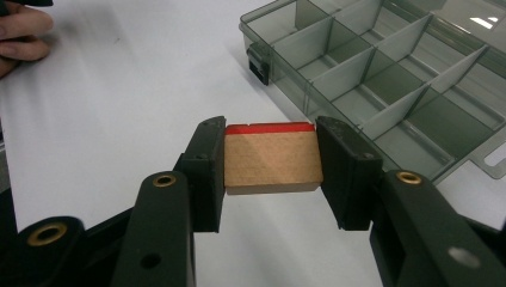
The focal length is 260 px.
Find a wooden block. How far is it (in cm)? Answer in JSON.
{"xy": [272, 164], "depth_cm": 9.3}
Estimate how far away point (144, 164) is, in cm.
20.8
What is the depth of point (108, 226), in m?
0.065
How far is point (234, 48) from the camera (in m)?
0.269
